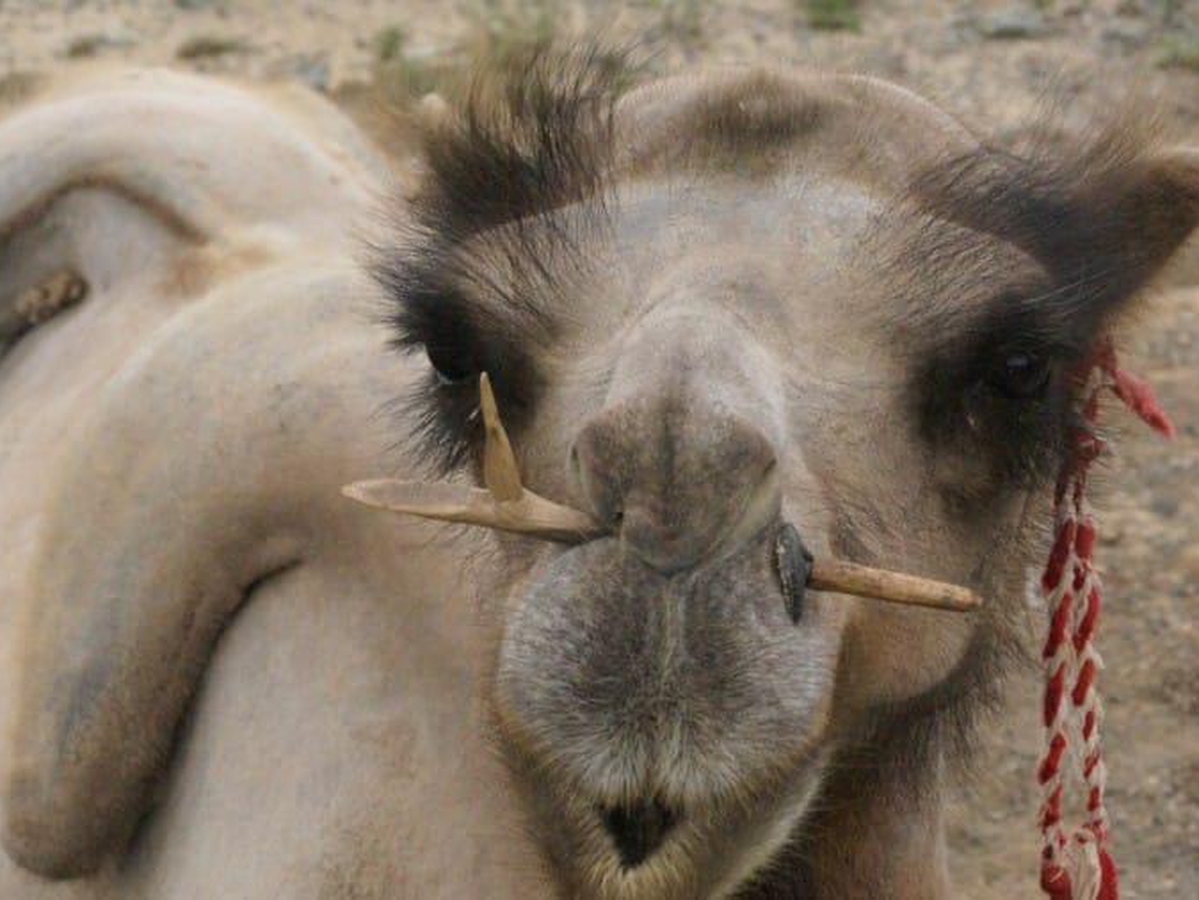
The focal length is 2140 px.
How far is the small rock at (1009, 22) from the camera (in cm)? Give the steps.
Edges: (978, 27), (1046, 19)
Actual size ≈ 30.5 cm
Size in the image = √((1046 - 978)² + (27 - 19)²) = 68 px
Depth = focal length · actual size / size in the image = 2140 · 30.5 / 68 = 959.9 cm
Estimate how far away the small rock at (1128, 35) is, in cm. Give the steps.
Edges: (1102, 30), (1148, 37)
Actual size ≈ 20.7 cm
Size in the image = √((1148 - 1102)² + (37 - 30)²) = 47 px
Depth = focal length · actual size / size in the image = 2140 · 20.7 / 47 = 942.5 cm
